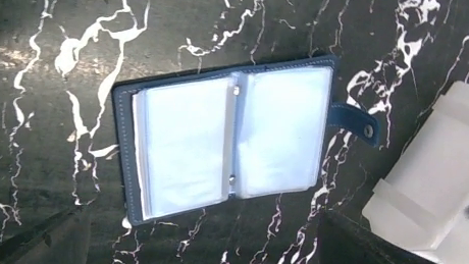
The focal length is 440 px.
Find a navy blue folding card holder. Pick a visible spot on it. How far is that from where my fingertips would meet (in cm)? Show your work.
Where the fingertips would meet: pixel (201, 217), depth ≈ 14.9 cm
Navy blue folding card holder: pixel (220, 128), depth ≈ 29.6 cm
Forward = object depth − fingertip depth = 29.6 − 14.9 = 14.7 cm
Right of the fingertips ≈ 1.1 cm
Down from the fingertips ≈ -4.1 cm
Distance = √(forward² + right² + down²) = √(14.7² + 1.1² + (-4.1)²) = 15.3 cm
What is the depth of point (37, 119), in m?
0.25
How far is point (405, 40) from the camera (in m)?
0.34
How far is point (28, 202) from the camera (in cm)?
27.4
